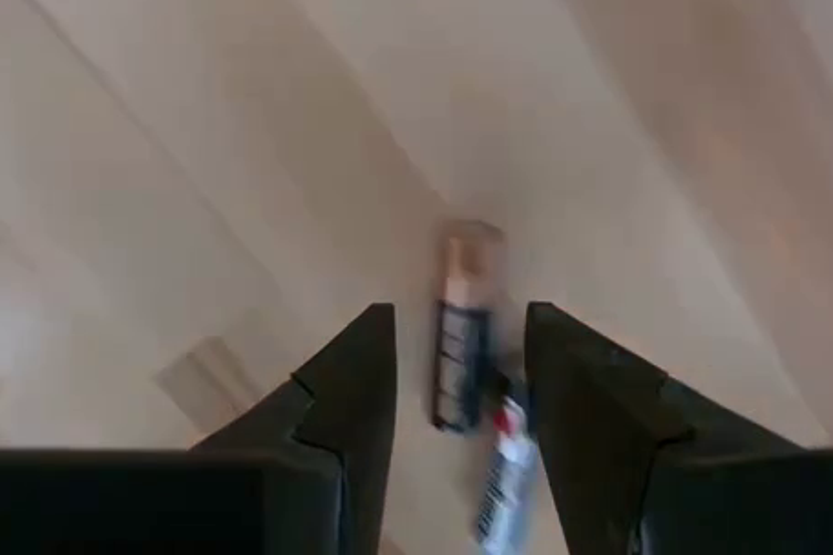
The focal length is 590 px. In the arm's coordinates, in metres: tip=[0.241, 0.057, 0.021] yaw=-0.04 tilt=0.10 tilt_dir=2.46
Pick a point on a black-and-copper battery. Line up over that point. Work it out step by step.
Black-and-copper battery: pixel (474, 241)
Where the gripper would land: (455, 289)
Error right in the image ≈ 0.004 m
Error up in the image ≈ 0.009 m
Image right, in the arm's axes = (cos(yaw), sin(yaw)) = (cos(-0.04), sin(-0.04)) = (0.999, -0.040)
Image up, in the arm's axes = (-sin(yaw), cos(yaw)) = (0.040, 0.999)
Move = error right × image right + error up × image up = 0.004 × (0.999, -0.040) + 0.009 × (0.040, 0.999) = (0.004, 0.009) m
New position = tip + move = (0.241, 0.057) + (0.004, 0.009) = (0.245, 0.066) m
Distance to move = √(0.004² + 0.009²) = 0.010 m
Already lined up (within 0.02 m)? 0.010 < 0.02, so yes
